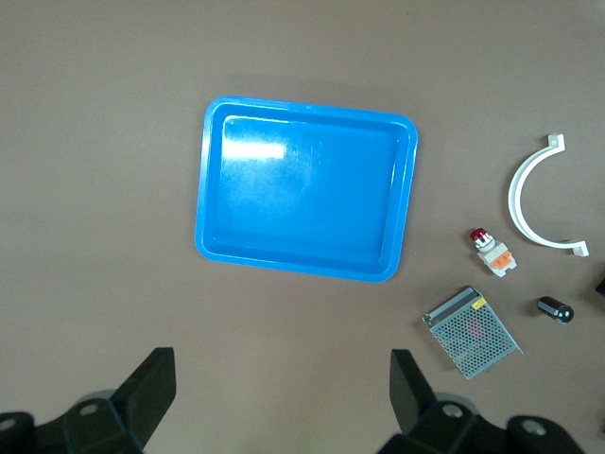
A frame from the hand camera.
the surface at (191, 258) depth value = 0.632 m
the surface at (524, 333) depth value = 0.620 m
the surface at (415, 98) depth value = 0.578 m
the surface at (318, 247) depth value = 0.617 m
the surface at (562, 24) depth value = 0.553 m
the surface at (220, 76) depth value = 0.588 m
the surface at (323, 74) depth = 0.580 m
direct distance the surface at (220, 76)–the surface at (318, 247) = 0.320 m
